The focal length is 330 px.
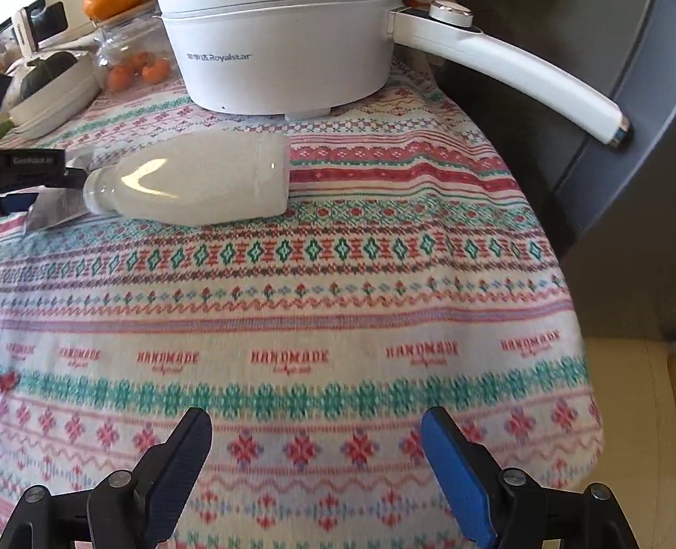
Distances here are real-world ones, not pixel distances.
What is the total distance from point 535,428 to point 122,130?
17.39 inches

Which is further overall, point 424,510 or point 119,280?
point 119,280

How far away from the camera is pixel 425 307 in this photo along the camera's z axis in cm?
17.8

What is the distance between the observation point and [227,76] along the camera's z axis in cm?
22.6

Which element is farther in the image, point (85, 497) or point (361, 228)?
point (361, 228)

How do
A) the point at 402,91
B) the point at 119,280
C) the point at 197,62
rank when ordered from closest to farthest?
the point at 119,280 < the point at 197,62 < the point at 402,91

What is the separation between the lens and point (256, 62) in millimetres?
213

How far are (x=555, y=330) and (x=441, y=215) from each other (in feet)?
0.35

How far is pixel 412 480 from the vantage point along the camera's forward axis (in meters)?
0.13

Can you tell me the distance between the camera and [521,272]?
0.640ft

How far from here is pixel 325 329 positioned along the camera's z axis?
174 mm

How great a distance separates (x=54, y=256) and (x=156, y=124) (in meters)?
0.17

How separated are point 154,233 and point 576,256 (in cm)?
38.5

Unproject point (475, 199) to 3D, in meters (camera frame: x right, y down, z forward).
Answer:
(0.103, -0.059, 0.229)

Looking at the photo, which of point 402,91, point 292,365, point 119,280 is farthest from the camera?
point 402,91

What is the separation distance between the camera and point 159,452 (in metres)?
0.07

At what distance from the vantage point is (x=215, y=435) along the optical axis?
0.14 m

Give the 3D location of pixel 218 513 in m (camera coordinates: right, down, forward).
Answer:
(-0.057, 0.114, 0.121)

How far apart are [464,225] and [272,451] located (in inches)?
7.32

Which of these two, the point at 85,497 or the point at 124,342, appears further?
the point at 124,342

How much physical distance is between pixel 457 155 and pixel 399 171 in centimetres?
6.1

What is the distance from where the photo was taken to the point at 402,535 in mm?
115

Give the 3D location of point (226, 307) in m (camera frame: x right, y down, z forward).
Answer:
(-0.063, 0.018, 0.180)
